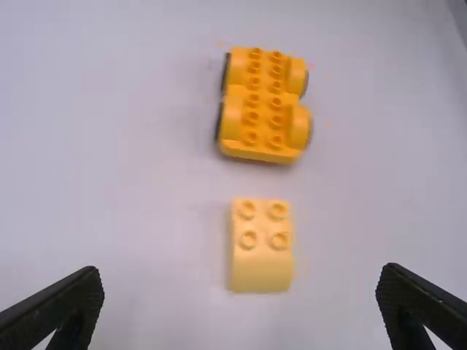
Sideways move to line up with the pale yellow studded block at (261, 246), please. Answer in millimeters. 10 mm to the right
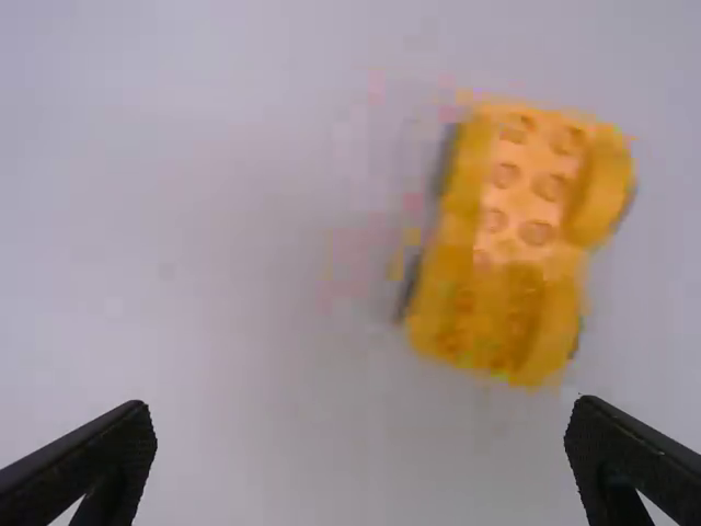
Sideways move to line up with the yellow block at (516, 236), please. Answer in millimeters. 46 mm to the right
